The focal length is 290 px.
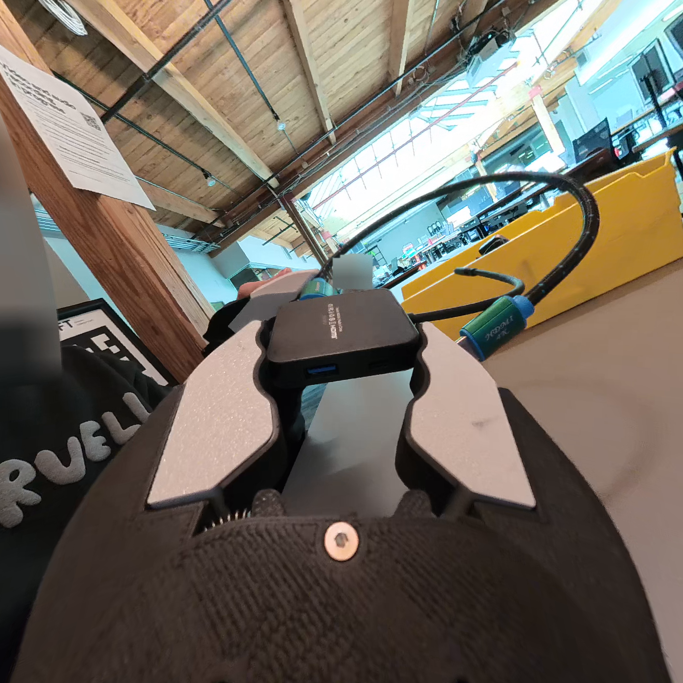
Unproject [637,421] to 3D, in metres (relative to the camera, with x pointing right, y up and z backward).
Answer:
(0.166, -0.045, -0.161)

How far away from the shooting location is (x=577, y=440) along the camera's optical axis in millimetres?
171

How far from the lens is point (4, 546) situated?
0.226 metres

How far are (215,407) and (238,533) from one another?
3.8 centimetres

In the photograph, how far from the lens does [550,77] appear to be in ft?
16.273

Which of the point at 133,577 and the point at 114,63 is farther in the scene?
the point at 114,63

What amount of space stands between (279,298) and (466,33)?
6.300 m

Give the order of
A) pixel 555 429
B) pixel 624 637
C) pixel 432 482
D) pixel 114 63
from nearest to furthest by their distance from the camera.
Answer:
pixel 624 637 < pixel 432 482 < pixel 555 429 < pixel 114 63

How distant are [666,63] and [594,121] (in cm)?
404.4

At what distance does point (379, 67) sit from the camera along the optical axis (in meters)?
4.148

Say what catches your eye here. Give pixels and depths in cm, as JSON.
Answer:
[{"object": "black switch", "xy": [342, 329], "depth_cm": 12.0}, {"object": "yellow bin", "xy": [554, 251], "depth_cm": 30.0}, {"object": "beige table", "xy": [591, 425], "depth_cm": 17.5}, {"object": "paper sheet", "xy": [74, 125], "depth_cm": 85.0}]

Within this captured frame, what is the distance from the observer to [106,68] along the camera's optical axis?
2.322 m

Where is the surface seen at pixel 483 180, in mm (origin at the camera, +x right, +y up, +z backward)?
(105, 118, -210)

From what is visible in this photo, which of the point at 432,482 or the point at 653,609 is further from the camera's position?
the point at 653,609

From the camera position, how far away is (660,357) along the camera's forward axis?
0.192 meters

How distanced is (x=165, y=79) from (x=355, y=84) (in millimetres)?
2942

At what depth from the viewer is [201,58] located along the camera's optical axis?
266.2 centimetres

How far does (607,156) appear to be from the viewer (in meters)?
2.725
